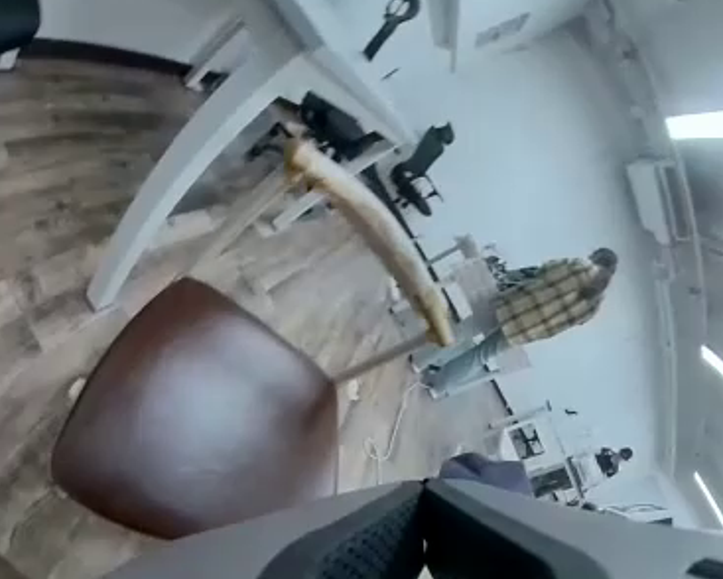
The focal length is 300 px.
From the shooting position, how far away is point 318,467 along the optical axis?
440 mm

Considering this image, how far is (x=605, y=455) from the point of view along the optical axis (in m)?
2.41

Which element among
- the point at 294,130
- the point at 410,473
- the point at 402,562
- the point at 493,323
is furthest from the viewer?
the point at 294,130

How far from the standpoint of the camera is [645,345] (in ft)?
9.83

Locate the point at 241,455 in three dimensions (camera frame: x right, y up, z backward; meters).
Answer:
(-0.169, -0.215, -0.357)

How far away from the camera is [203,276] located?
3.191 ft

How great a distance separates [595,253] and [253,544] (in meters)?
2.14

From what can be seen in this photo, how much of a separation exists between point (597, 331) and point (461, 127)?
3.16 meters

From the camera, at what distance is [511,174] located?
3149mm

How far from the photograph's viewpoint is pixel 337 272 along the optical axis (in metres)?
1.77

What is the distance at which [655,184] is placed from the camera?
221.7cm

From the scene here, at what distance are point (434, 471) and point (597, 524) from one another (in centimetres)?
178.8

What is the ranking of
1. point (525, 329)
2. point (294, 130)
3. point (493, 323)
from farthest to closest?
point (294, 130), point (493, 323), point (525, 329)

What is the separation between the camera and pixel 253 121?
176.9cm

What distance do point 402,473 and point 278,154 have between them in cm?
196.4

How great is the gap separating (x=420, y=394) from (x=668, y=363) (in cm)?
408.9

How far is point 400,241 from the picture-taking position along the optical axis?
1.499ft

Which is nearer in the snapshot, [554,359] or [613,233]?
[613,233]

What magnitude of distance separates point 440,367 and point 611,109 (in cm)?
358.2

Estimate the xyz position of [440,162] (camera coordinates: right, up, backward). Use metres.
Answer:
(0.874, 1.518, -3.370)

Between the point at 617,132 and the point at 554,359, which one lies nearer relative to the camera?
the point at 617,132

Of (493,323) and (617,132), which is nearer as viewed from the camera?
(493,323)

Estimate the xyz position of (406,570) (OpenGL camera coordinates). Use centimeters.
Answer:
(1.2, -9.7, -7.5)
